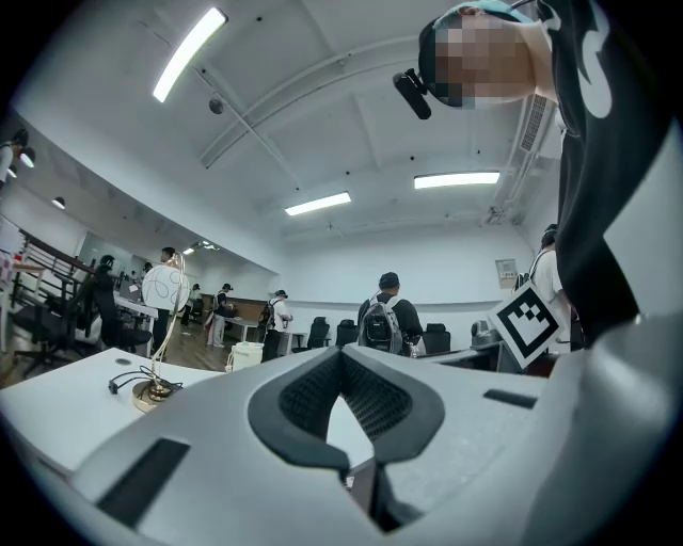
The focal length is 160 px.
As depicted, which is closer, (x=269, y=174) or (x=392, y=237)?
(x=269, y=174)

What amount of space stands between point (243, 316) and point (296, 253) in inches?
100.31

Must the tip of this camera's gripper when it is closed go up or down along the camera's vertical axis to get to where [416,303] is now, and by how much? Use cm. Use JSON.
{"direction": "down", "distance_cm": 59.4}

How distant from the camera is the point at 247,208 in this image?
10.651 ft

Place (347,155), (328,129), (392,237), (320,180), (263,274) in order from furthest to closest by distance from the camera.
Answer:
1. (263,274)
2. (392,237)
3. (320,180)
4. (347,155)
5. (328,129)

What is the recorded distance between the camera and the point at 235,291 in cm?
482.5

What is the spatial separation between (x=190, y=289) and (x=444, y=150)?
324.98 inches

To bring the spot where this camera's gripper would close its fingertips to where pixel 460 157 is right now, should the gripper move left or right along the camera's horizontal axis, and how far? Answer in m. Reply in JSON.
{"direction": "right", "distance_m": 1.883}

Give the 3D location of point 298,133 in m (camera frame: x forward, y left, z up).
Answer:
(1.918, 0.605, 2.015)

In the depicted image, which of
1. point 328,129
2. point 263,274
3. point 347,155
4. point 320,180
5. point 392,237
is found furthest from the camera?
point 263,274

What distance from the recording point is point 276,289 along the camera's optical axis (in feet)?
13.471

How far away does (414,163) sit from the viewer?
7.076ft

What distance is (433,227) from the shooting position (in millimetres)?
3131

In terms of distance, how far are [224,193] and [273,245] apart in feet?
5.708

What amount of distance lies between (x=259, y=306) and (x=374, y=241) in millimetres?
3556

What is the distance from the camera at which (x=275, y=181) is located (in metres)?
2.804

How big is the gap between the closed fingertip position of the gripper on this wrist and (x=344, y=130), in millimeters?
2663

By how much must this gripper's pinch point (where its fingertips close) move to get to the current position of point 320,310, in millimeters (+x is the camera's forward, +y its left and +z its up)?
(3510, 436, -895)

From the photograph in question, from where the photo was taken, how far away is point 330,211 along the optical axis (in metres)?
3.470

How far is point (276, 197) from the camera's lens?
3.211 m

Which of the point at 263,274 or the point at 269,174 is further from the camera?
the point at 263,274

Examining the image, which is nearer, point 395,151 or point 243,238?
point 395,151

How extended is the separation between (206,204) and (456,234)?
497.6 cm

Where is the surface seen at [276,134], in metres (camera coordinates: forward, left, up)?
(1.919, 0.943, 2.050)

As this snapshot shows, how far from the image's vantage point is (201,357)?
2251 millimetres

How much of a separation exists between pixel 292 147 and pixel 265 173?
810 millimetres

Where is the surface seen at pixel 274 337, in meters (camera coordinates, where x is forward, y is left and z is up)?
(2.970, 1.297, -1.368)
